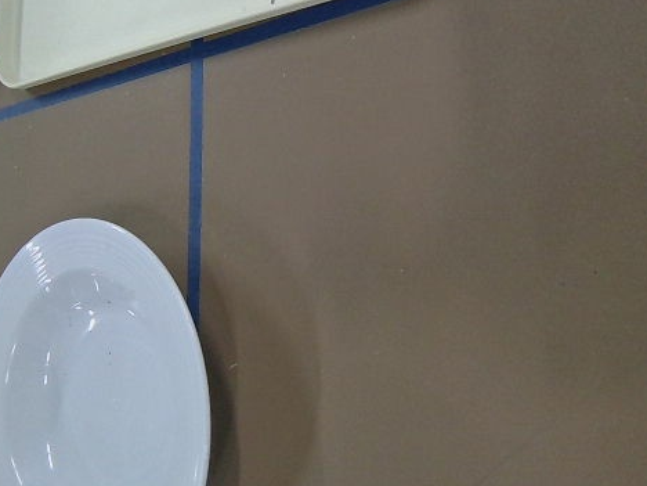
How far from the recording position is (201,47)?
14.81 inches

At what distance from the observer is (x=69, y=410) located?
0.410 meters

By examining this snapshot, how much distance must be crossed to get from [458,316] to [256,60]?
180 millimetres

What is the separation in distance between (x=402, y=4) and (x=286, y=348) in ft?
0.584

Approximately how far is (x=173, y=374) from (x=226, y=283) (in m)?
0.056

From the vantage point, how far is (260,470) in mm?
331

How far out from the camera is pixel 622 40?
247mm

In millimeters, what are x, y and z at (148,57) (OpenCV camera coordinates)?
(-112, -118, 403)

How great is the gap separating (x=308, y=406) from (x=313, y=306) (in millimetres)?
49

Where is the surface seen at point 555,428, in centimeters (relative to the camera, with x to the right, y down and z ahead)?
(9.0, 7.2, 25.2)

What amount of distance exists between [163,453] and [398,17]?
0.265 m

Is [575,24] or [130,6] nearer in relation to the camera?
[575,24]

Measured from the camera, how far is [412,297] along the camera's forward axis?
0.289m

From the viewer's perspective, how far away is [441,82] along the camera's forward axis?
0.288 m

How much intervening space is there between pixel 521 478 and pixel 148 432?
0.213 m

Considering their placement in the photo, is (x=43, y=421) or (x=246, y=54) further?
(x=43, y=421)

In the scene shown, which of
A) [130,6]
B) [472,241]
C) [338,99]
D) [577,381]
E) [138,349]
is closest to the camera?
[577,381]

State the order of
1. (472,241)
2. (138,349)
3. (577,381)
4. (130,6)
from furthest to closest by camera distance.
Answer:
(130,6) → (138,349) → (472,241) → (577,381)

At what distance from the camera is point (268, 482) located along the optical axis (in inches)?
12.89

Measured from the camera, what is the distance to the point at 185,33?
1.207 ft

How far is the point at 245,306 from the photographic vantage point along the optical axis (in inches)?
13.54

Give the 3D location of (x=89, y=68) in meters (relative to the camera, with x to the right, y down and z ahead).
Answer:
(-0.156, -0.116, 0.420)

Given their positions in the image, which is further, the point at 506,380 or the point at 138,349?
the point at 138,349
